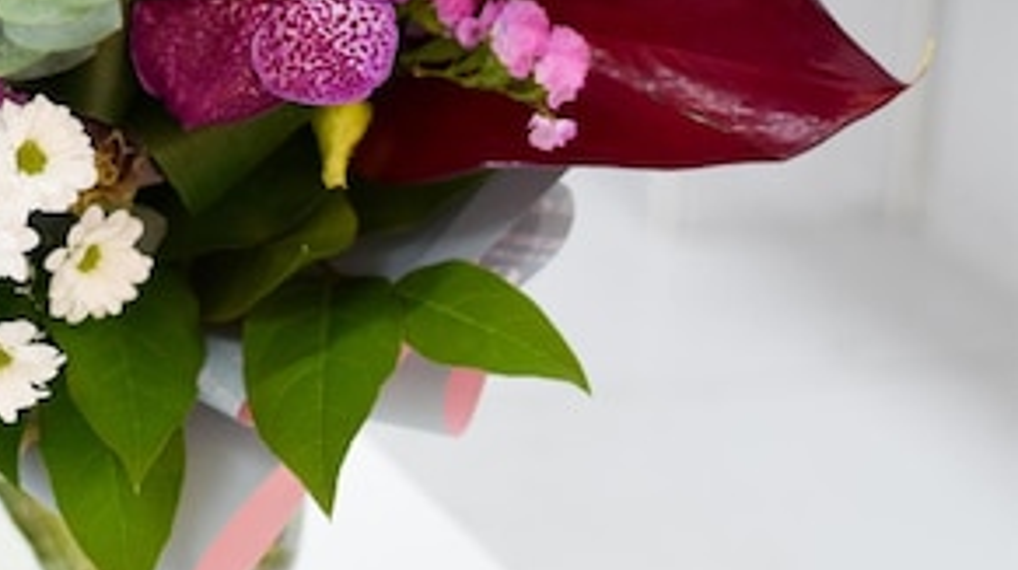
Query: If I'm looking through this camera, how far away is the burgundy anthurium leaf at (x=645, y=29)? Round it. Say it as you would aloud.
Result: one hundred twenty-eight centimetres
